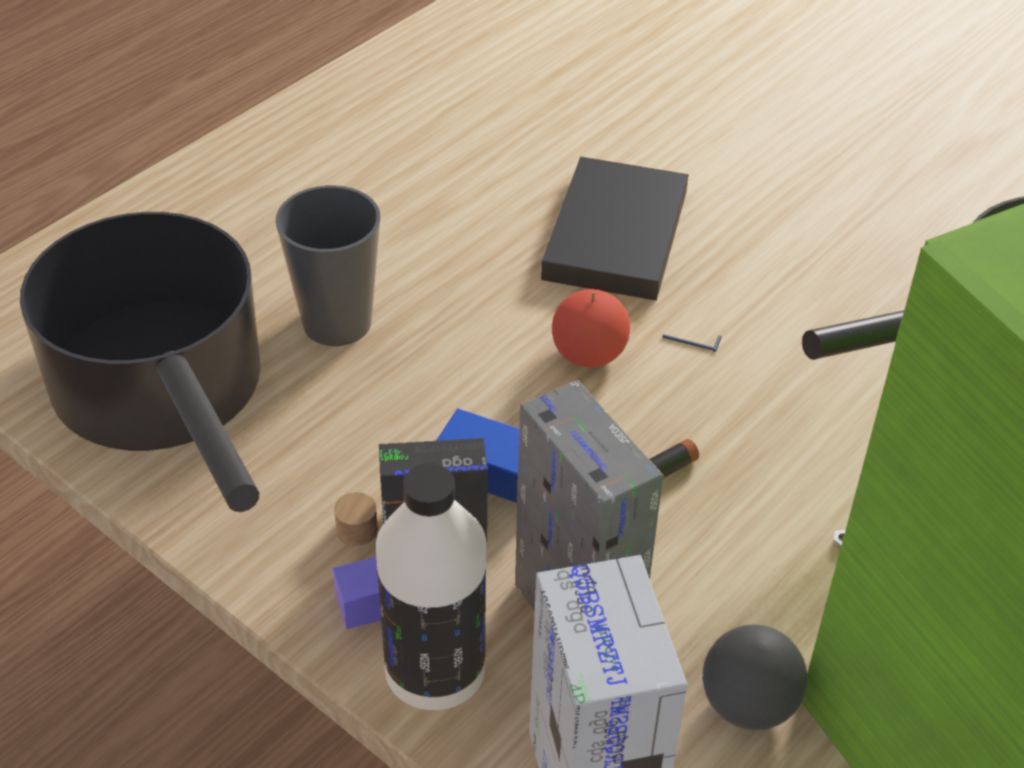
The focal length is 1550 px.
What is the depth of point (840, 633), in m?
0.939
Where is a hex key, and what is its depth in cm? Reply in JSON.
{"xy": [694, 343], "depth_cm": 125.2}
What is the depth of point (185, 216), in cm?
121.0
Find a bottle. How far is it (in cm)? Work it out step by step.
Position in the image: (432, 593)
Endpoints: (379, 586), (485, 586)
Size in the image = 485 - 379 = 106 px
Actual size: about 6.4 cm
Depth = focal length * actual size / size in the image = 1550 * 6.4 / 106 = 93.6 cm
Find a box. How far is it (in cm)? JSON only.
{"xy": [580, 488], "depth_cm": 91.8}
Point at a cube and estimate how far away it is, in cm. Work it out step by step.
Position in the image: (358, 592)
Endpoints: (354, 562), (361, 624)
Size in the image = sqrt((361 - 354)^2 + (624 - 562)^2) = 62 px
Actual size: about 4.2 cm
Depth = focal length * actual size / size in the image = 1550 * 4.2 / 62 = 105.0 cm
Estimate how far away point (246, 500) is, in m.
0.985
